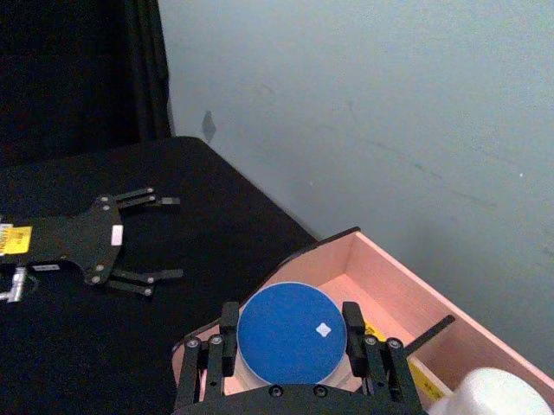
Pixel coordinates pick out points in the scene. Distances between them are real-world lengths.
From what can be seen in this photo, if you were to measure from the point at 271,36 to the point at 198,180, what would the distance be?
0.938 ft

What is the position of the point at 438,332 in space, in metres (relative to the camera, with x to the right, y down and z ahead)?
(0.115, 0.088, 0.239)

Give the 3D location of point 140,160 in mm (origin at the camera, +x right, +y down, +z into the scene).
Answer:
(-271, -96, 688)

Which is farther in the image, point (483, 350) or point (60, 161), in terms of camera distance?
point (60, 161)

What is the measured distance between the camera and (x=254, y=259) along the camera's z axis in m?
0.48

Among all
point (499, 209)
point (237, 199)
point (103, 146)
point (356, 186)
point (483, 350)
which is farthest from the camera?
point (103, 146)

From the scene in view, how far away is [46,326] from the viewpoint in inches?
14.50

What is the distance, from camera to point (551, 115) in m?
0.25

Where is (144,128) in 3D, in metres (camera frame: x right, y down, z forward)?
(-0.336, -0.206, 0.879)

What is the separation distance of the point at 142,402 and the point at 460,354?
0.28 metres

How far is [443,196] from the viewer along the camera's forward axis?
0.34m

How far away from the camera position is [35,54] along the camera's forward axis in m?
0.69

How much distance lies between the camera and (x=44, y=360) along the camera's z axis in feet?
1.11

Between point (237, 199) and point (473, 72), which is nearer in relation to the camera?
point (473, 72)

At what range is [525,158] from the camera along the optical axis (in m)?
0.27

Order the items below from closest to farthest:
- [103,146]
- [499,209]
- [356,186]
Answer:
[499,209] → [356,186] → [103,146]

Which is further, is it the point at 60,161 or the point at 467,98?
the point at 60,161

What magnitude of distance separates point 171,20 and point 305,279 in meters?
0.68

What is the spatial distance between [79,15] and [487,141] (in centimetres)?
79.8

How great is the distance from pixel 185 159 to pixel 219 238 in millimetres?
263

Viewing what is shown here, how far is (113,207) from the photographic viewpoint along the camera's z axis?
1.027 ft

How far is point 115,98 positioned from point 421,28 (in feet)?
2.44

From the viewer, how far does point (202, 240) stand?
50.4 cm
